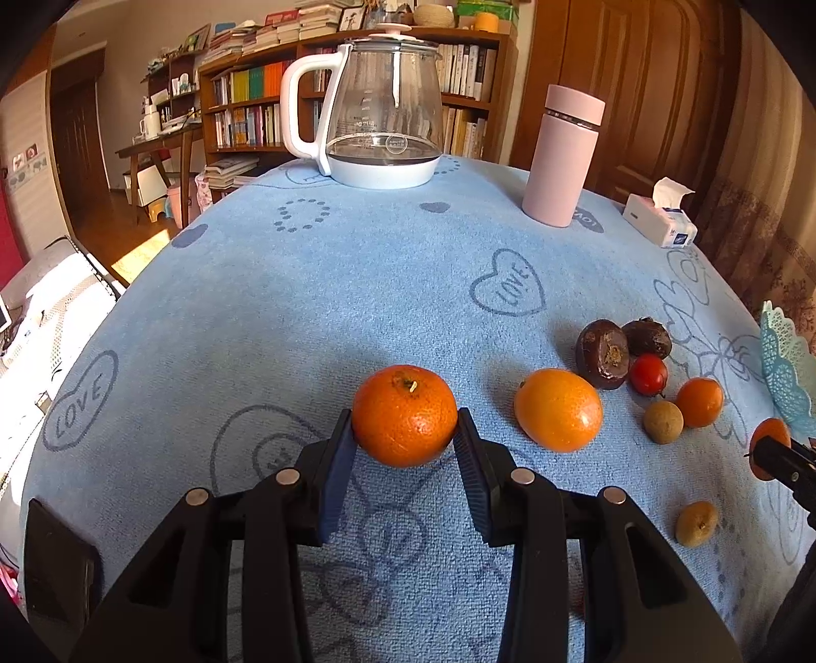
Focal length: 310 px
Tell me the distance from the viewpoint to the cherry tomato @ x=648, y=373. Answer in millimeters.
The camera is 152 millimeters from the cherry tomato @ x=648, y=373.
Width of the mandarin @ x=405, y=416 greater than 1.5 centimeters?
Yes
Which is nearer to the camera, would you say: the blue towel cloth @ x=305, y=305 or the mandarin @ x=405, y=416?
Should be the mandarin.
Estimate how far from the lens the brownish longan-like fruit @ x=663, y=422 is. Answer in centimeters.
That's 12.7 centimeters.
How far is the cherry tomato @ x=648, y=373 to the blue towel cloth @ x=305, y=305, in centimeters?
Around 21.8 centimeters.
